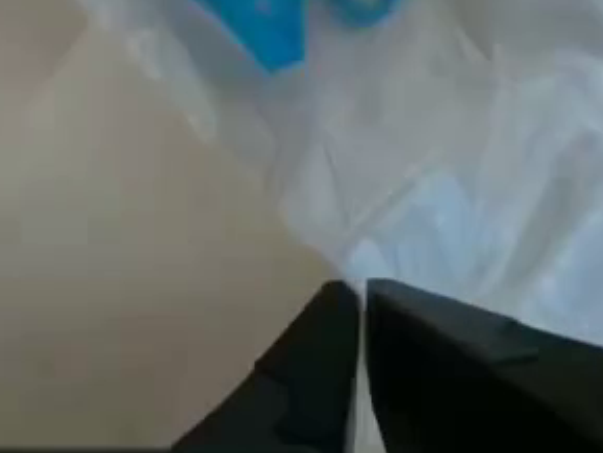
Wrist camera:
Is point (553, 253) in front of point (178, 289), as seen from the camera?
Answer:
Nope
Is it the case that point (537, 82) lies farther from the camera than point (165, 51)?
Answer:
Yep
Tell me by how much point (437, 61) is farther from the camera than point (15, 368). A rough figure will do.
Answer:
6 cm
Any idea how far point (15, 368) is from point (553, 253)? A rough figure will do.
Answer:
13 cm
